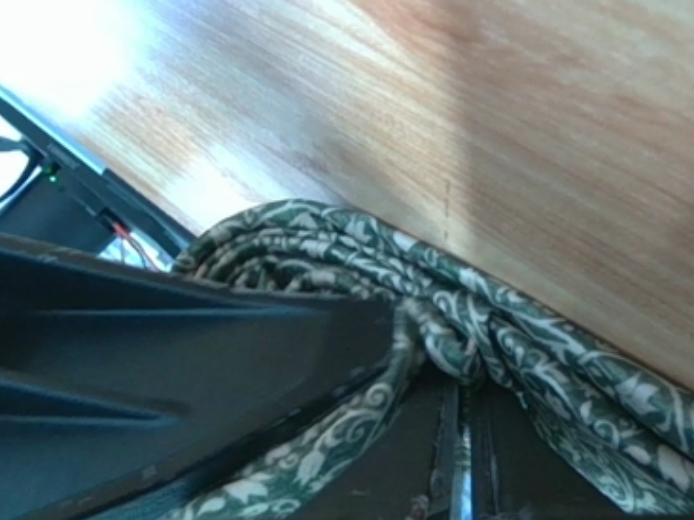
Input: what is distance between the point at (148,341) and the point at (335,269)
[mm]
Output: It's about 31 millimetres.
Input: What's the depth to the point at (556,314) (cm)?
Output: Maybe 10.6 centimetres.
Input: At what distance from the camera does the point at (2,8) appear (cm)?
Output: Maybe 25.8 centimetres.
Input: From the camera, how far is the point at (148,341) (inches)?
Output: About 5.3 inches.
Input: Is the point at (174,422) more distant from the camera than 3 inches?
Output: Yes.
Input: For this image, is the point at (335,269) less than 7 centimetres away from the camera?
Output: No.
